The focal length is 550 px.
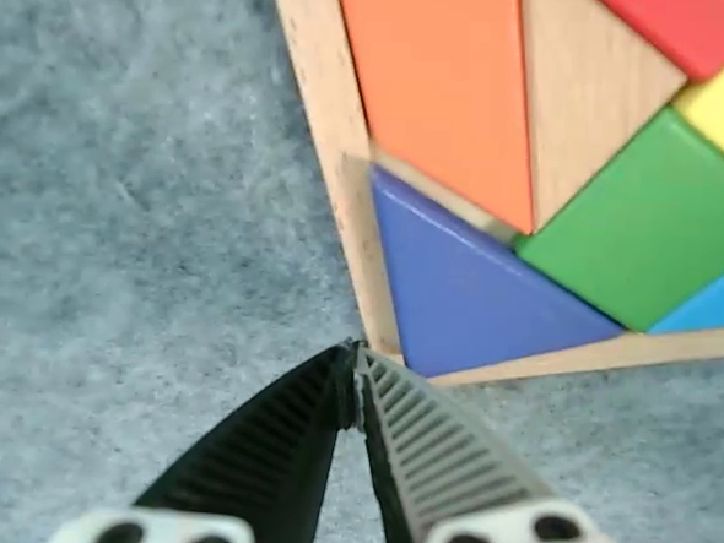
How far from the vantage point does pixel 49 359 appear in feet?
0.474

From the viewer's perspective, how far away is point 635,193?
0.100m

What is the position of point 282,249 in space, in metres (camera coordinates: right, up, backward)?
(-0.017, 0.005, -0.123)

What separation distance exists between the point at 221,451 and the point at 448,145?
66mm

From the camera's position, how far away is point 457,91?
0.305 ft

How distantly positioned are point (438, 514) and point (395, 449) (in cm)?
1.6

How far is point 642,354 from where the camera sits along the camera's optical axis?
12.5cm

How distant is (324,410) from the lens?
0.109 meters

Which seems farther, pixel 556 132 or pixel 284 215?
pixel 284 215

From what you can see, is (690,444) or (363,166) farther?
(690,444)

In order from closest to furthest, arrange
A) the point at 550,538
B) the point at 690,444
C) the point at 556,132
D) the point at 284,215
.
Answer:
the point at 550,538 → the point at 556,132 → the point at 284,215 → the point at 690,444

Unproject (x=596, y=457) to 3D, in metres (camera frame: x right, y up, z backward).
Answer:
(0.067, -0.053, -0.156)

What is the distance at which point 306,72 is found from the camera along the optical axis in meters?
0.094

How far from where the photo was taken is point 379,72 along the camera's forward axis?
0.304 ft

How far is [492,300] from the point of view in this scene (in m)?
0.116

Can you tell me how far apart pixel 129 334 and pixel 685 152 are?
0.126 meters

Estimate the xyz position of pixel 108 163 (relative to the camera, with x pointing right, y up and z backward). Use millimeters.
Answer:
(-51, 22, -113)

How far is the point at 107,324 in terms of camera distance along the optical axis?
5.39 inches

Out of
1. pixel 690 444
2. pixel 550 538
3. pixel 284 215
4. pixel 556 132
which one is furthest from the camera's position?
pixel 690 444

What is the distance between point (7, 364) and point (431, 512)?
123 mm

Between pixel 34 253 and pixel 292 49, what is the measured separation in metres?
0.077

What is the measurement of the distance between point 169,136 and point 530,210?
7.1 cm

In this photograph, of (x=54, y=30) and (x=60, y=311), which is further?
(x=60, y=311)
